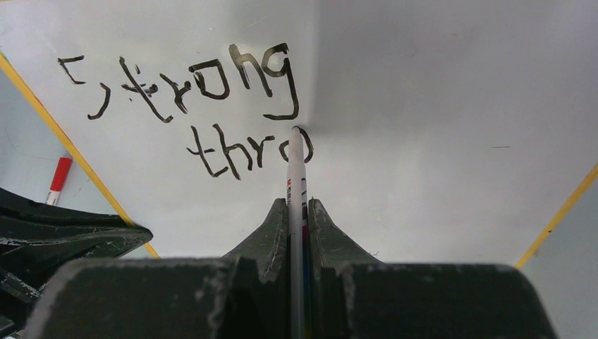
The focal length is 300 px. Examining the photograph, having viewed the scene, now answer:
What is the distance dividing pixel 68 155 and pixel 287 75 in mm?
345

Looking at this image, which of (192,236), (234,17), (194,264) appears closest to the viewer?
(194,264)

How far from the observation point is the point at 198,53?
0.156 metres

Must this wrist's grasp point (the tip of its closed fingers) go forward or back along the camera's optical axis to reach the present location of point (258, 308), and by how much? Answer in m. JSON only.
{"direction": "back", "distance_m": 0.110}

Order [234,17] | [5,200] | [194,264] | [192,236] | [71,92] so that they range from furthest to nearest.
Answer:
[192,236]
[5,200]
[71,92]
[234,17]
[194,264]

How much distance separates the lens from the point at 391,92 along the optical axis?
0.168m

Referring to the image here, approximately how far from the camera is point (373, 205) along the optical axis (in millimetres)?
232

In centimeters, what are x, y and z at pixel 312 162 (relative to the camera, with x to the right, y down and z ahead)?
(0.7, -0.6, 20.6)

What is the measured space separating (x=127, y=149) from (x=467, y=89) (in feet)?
0.695

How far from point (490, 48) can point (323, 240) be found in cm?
13.4

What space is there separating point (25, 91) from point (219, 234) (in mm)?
162

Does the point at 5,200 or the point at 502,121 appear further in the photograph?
the point at 5,200

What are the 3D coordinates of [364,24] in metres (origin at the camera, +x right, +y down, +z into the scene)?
(0.030, -0.070, 0.144)

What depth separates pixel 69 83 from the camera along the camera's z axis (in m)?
0.168

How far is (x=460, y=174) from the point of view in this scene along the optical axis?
20.7cm

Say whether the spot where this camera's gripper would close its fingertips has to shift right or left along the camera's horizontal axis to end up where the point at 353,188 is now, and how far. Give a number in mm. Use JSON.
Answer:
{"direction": "right", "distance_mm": 39}

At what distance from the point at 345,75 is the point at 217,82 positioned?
7.0cm

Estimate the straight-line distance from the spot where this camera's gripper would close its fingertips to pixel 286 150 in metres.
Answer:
0.059

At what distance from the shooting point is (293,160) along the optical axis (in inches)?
6.23

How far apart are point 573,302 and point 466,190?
0.226 metres

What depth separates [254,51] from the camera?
0.155 meters

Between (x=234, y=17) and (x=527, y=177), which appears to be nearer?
(x=234, y=17)

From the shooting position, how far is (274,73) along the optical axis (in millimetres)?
163

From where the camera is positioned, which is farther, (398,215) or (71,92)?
(398,215)

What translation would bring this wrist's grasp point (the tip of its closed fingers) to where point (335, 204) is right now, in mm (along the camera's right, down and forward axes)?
(27, 8, 84)

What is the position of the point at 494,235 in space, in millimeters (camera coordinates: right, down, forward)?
(161, 53, 250)

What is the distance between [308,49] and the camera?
0.503 ft
